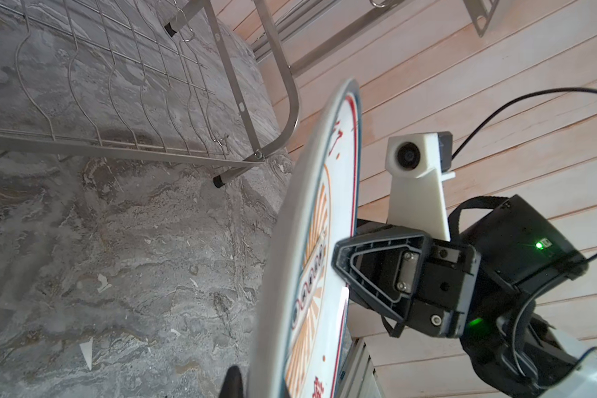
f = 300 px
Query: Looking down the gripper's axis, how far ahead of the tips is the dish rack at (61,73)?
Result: approximately 9.1 in
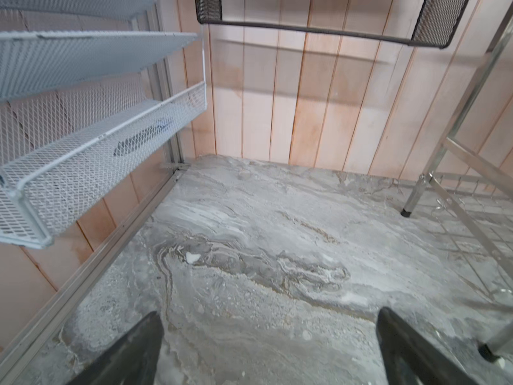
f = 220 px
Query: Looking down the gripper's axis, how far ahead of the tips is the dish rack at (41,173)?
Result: approximately 2.6 in
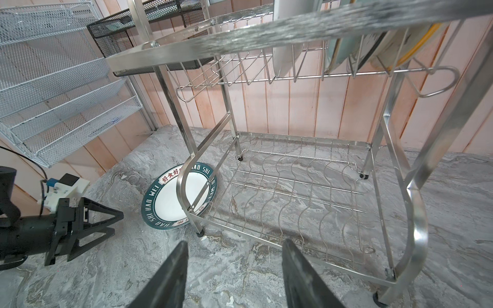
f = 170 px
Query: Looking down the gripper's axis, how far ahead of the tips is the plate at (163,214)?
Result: approximately 10.3 in
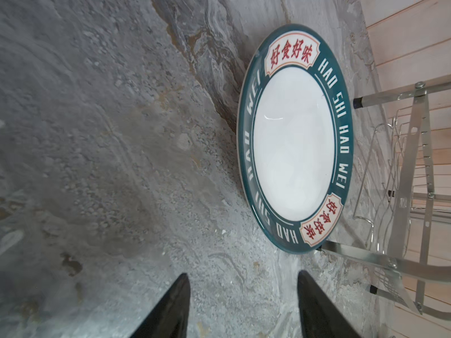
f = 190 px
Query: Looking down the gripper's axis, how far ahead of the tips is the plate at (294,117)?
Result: approximately 5.6 in
